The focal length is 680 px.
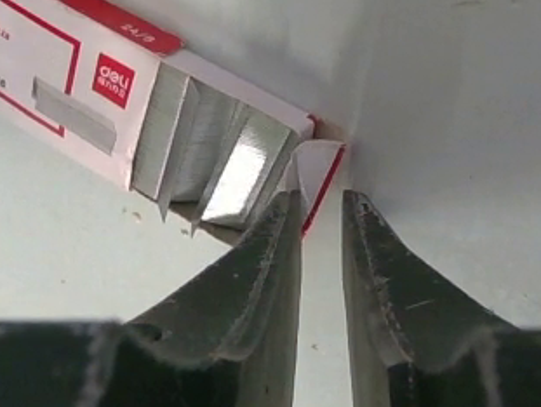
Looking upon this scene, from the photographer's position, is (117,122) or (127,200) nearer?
(117,122)

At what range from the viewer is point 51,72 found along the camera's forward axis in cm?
16.1

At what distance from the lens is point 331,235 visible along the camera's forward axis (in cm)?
15.4

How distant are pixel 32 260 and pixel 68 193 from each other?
0.03 meters

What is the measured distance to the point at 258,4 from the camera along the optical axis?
0.14 metres

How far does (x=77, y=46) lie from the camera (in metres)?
0.15

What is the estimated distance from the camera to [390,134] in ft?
0.44

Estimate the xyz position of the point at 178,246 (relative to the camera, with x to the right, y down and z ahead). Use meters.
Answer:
(-0.023, 0.010, 0.178)

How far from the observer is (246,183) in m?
0.15

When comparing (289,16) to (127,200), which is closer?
(289,16)

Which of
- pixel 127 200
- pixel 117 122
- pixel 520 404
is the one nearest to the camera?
pixel 520 404

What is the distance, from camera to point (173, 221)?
0.575 ft

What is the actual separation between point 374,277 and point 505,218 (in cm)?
4.9

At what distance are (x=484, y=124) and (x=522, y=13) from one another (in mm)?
22

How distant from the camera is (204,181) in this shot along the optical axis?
0.16 metres

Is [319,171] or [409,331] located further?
[319,171]

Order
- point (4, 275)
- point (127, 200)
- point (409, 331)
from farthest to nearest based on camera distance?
point (4, 275)
point (127, 200)
point (409, 331)

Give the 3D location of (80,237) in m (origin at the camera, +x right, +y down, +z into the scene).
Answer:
(-0.053, 0.009, 0.197)

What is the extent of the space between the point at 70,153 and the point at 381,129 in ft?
0.25

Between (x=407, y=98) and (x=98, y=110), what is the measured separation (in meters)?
0.07

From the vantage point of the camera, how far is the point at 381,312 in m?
0.08

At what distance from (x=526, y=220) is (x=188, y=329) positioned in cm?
7.8

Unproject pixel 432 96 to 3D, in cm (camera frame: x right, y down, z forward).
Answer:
(3.1, -2.0, 12.7)
